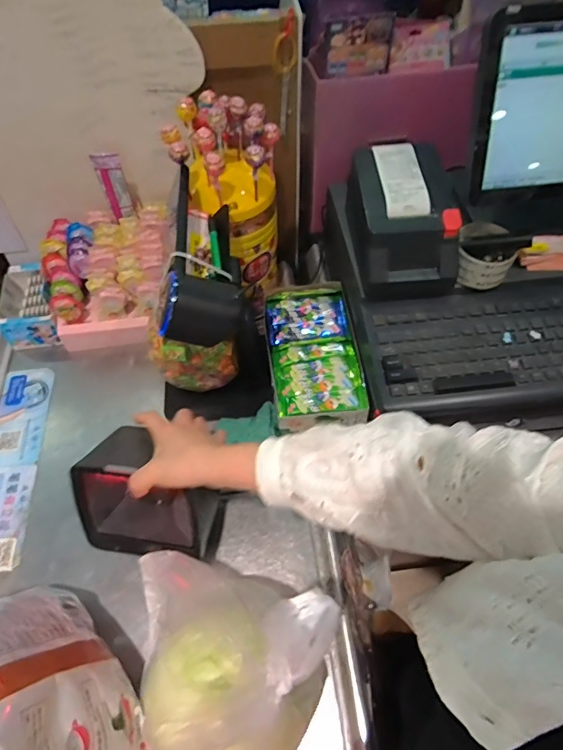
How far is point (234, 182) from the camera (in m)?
0.615
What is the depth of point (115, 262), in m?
0.682
